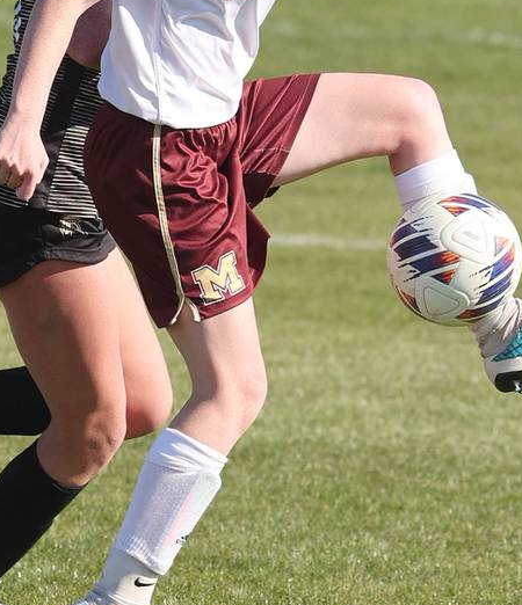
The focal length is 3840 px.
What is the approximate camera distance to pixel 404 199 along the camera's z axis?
9.21 metres

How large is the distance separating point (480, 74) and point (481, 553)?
19.5 m

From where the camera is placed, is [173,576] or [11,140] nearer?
[11,140]

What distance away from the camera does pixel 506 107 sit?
28328 mm

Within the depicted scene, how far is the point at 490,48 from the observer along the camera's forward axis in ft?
107

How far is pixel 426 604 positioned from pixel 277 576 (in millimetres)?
541

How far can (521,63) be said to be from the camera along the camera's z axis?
1234 inches

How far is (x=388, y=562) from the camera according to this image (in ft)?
35.7

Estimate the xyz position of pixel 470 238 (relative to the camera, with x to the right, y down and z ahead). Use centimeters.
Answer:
(50, -15, 909)

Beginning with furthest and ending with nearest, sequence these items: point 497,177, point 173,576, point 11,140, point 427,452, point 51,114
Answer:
point 497,177 → point 427,452 → point 173,576 → point 51,114 → point 11,140

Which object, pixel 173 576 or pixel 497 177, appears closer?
pixel 173 576

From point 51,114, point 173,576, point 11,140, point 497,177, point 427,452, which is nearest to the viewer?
point 11,140

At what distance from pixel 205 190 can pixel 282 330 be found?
28.4ft

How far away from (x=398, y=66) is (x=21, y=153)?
76.3 feet

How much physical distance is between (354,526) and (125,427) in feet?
7.54

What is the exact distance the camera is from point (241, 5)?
831 centimetres

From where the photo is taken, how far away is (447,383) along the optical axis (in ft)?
49.8

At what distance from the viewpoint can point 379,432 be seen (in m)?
13.6

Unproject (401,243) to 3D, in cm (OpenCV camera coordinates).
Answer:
(34, -14, 931)

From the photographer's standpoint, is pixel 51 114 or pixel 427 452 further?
pixel 427 452

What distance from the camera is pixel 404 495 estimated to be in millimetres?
12199

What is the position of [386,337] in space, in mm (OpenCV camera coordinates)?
(549, 154, 16763)

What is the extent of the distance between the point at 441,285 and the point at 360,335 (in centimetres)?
769
